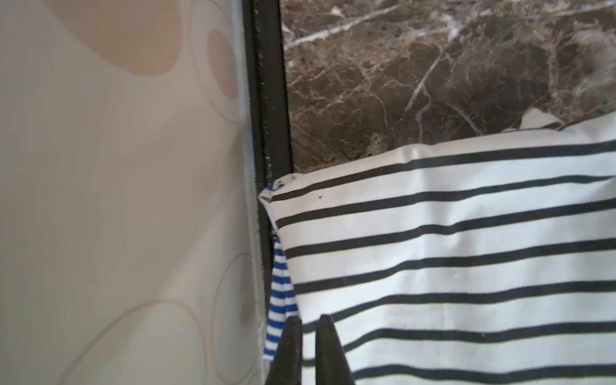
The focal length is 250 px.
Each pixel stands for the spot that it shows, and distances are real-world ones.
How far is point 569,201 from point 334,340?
14.4 cm

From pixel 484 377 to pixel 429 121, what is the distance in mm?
149

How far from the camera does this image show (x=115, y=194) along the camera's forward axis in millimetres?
124

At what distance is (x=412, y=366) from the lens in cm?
14.3

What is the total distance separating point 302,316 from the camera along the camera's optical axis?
0.142 meters

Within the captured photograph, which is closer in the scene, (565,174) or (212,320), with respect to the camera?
(565,174)

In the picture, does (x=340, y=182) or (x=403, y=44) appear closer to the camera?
(x=340, y=182)

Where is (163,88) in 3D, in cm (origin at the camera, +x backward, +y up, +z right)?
(-15.9, 6.3, -9.3)

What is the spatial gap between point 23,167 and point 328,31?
0.650 ft

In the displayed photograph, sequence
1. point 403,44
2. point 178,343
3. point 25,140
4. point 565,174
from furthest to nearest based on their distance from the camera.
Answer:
point 403,44 > point 178,343 > point 565,174 > point 25,140

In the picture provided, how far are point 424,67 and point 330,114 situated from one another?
0.076 m

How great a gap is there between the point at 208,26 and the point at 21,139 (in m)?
0.169

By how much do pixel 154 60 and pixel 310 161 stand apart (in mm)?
122

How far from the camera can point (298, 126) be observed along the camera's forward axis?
20.5cm

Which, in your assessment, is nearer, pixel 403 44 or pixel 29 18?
pixel 29 18

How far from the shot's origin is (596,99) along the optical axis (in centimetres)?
16.0

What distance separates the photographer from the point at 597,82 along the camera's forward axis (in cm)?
16.0

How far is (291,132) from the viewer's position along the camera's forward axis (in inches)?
8.15

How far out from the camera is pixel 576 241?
128 mm

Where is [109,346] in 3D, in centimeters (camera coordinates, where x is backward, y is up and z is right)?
(-11.6, -6.7, -9.2)

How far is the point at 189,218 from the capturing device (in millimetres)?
175

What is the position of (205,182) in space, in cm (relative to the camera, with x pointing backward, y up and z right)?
(-19.2, 0.7, -8.0)

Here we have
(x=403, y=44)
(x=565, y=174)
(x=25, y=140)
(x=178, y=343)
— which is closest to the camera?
(x=25, y=140)
